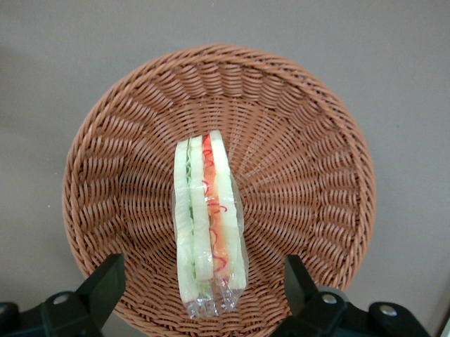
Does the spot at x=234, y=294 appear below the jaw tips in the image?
yep

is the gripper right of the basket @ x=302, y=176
nope

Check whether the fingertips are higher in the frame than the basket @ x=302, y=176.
nope

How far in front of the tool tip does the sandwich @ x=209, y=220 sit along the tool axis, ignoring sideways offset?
4.4 cm

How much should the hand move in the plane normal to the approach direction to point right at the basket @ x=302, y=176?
right by 9.4 cm, then up by 2.6 cm

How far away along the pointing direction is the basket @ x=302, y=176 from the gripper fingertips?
13.4 cm

